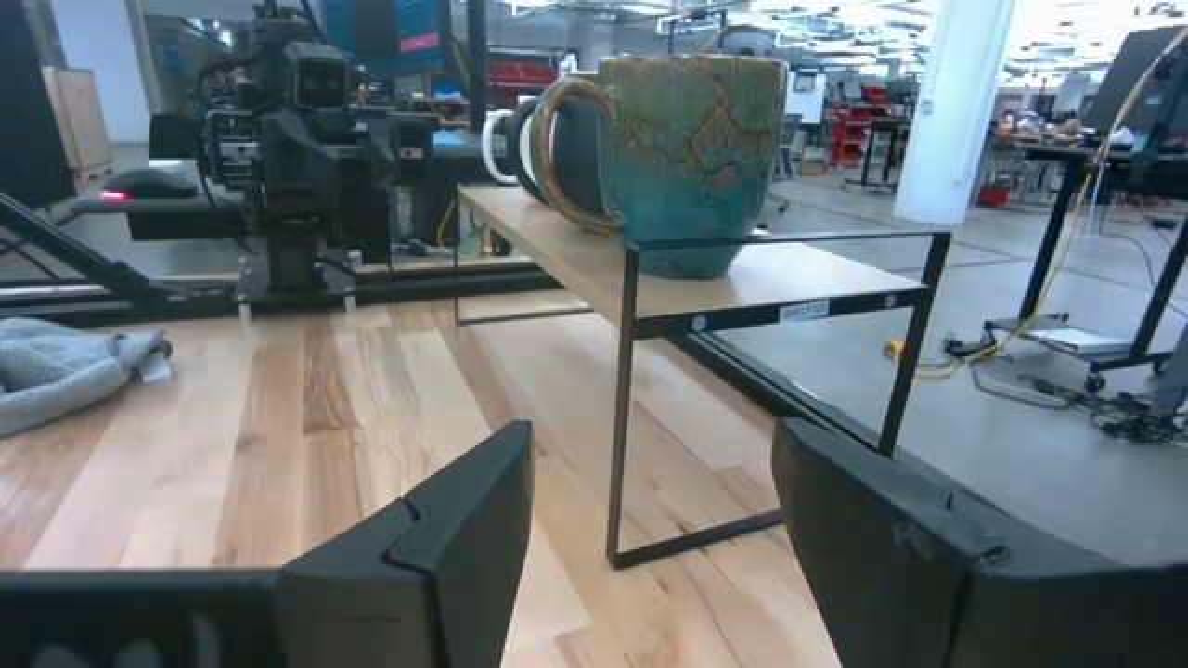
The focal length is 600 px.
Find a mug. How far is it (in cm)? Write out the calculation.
Position in the image: (691, 108)
Opposite edges: (658, 58), (658, 240)
Apparent size = 240 - 58 = 182 px
True size ≈ 8.8 cm
Distance = focal length · true size / apparent size = 600 · 8.8 / 182 = 29.0 cm
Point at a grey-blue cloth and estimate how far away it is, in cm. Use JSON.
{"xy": [67, 364], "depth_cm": 45.5}
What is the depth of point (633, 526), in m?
0.371
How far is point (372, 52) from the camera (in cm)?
107.3
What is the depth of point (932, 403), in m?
2.404
